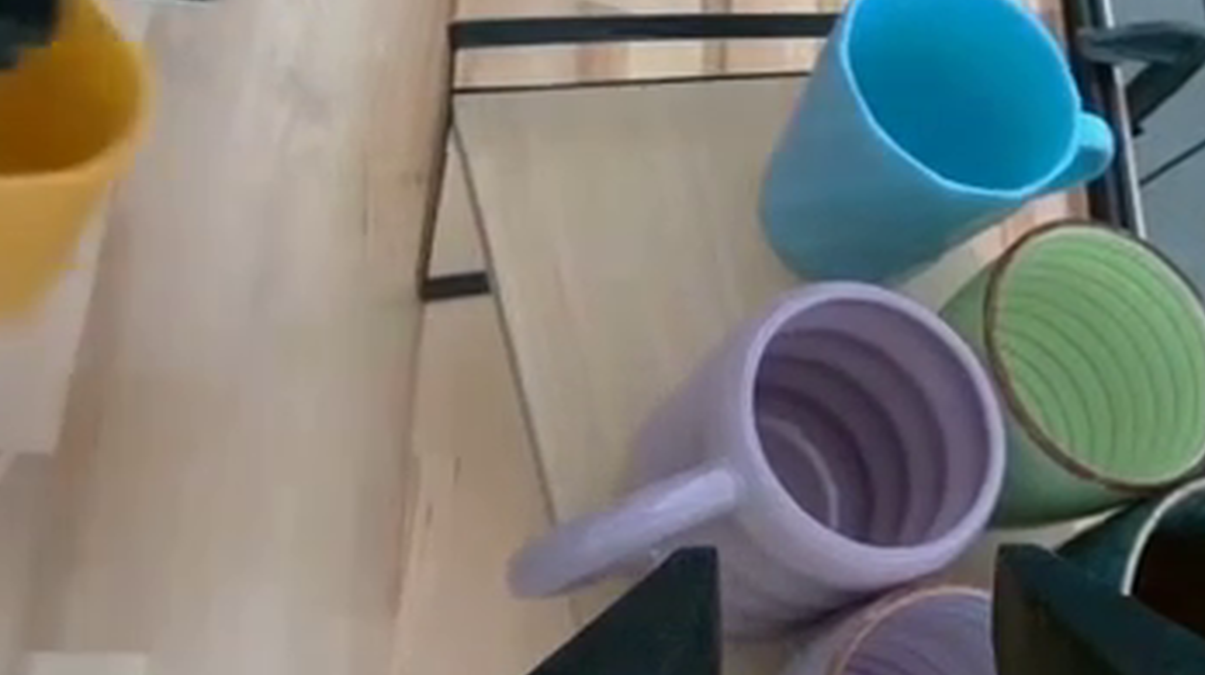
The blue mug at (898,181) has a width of 11.7 cm.
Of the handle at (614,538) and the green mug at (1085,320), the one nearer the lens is the handle.
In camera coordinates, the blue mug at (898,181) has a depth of 35.9 cm.
